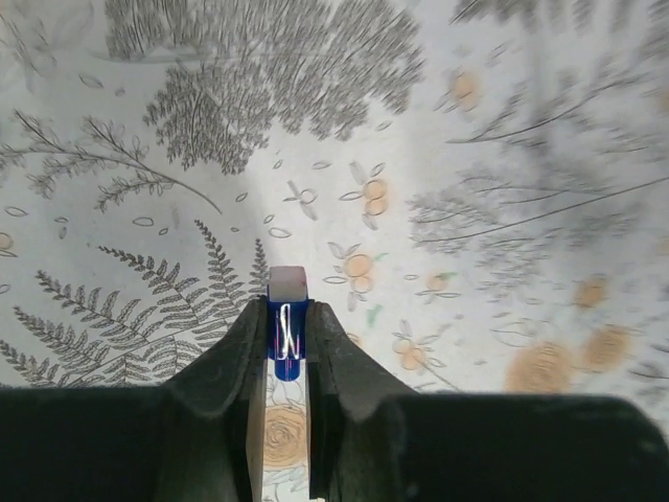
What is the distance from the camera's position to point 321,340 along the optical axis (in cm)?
10.4

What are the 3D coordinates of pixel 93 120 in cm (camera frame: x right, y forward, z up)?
(-9.8, 17.4, 5.3)

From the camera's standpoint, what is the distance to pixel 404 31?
19.5 cm

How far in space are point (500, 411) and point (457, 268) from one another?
201 millimetres

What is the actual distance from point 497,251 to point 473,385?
7.5 centimetres

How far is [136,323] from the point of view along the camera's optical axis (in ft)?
0.652

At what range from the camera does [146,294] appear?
19.7 centimetres

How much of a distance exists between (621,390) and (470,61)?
0.211 m

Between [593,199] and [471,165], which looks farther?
[593,199]

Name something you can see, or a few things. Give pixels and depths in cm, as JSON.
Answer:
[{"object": "blue pen cap", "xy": [289, 332], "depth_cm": 13.2}]

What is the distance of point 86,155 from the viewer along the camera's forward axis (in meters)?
0.177

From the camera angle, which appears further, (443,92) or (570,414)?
(443,92)

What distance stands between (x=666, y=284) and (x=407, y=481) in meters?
0.291

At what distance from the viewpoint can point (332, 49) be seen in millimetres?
190

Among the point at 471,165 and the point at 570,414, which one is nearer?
the point at 570,414

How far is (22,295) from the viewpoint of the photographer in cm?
18.4

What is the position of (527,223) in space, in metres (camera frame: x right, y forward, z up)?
(0.096, 0.232, 0.014)

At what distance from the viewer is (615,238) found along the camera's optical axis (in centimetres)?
24.7
